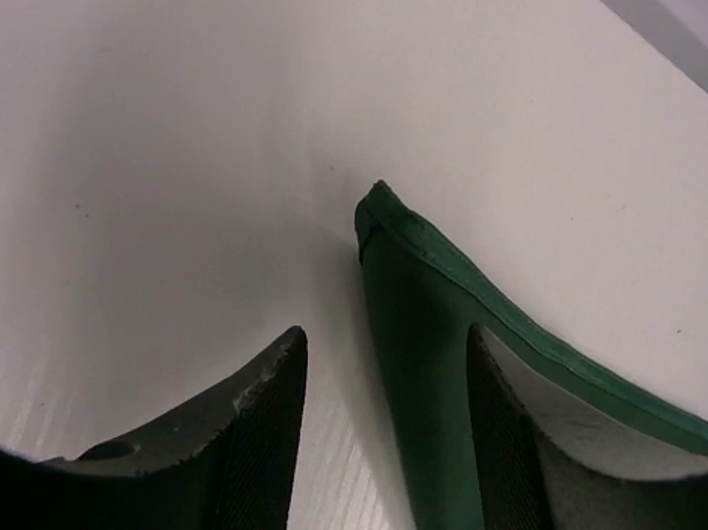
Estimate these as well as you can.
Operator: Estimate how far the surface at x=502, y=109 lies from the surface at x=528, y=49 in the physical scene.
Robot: around 2.6 centimetres
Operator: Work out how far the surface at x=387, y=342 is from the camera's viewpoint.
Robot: around 17.8 centimetres
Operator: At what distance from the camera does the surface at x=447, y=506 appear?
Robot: around 19.2 centimetres
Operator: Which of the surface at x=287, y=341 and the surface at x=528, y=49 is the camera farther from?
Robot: the surface at x=528, y=49
